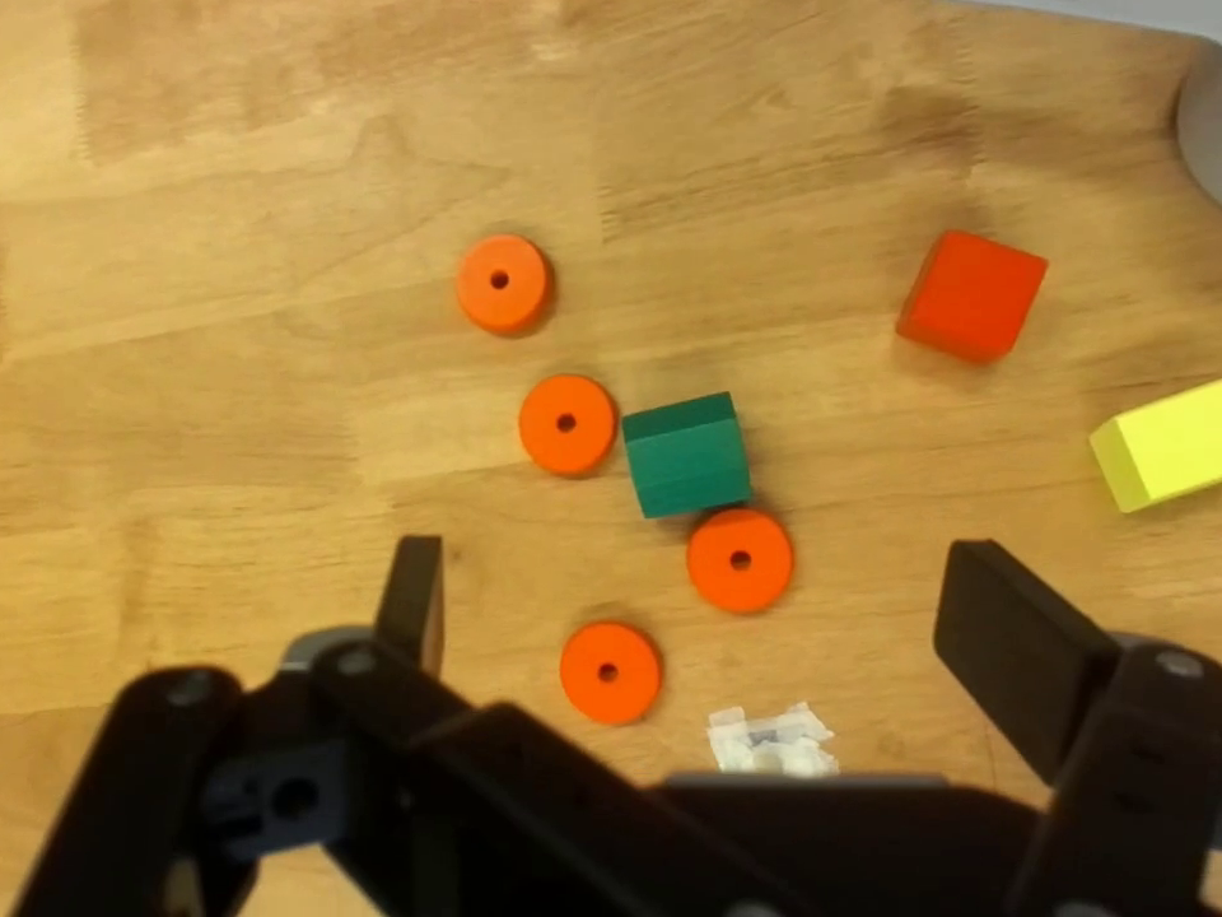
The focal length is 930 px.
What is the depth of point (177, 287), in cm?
39.4
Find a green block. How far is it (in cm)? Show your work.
Pixel: (684, 437)
Opposite edges: (630, 468), (742, 445)
Size in the image = √((742 − 630)² + (468 − 445)²) = 114 px
Actual size ≈ 3.7 cm
Depth = focal length × actual size / size in the image = 930 × 3.7 / 114 = 30.2 cm
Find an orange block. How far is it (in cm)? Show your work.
Pixel: (973, 294)
Opposite edges: (948, 351), (995, 242)
Size in the image = √((995 − 948)² + (351 − 242)²) = 119 px
Actual size ≈ 3.7 cm
Depth = focal length × actual size / size in the image = 930 × 3.7 / 119 = 28.9 cm
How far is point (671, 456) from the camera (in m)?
0.312
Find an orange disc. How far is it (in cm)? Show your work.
Pixel: (610, 657)
Opposite edges: (560, 673), (661, 673)
Size in the image = 661 − 560 = 101 px
Actual size ≈ 3.7 cm
Depth = focal length × actual size / size in the image = 930 × 3.7 / 101 = 34.1 cm
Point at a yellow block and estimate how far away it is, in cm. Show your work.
Pixel: (1176, 443)
Opposite edges: (1161, 400), (1193, 491)
Size in the image = √((1193 − 1161)² + (491 − 400)²) = 96 px
Actual size ≈ 2.9 cm
Depth = focal length × actual size / size in the image = 930 × 2.9 / 96 = 28.1 cm
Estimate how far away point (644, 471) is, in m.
0.314
